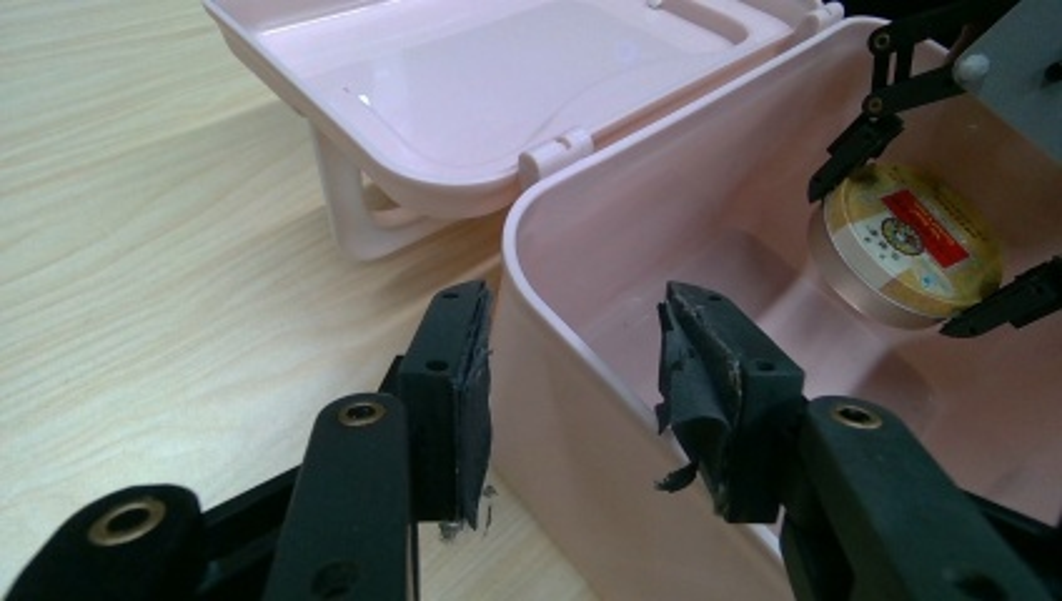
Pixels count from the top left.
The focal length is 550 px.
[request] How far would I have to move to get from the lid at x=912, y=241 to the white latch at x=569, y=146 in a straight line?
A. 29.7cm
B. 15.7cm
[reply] B
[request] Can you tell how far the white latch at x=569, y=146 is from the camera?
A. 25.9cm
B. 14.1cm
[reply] B
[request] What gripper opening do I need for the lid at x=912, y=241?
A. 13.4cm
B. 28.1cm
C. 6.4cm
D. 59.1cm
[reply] C
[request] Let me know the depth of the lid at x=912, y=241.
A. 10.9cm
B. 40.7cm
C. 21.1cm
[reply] C
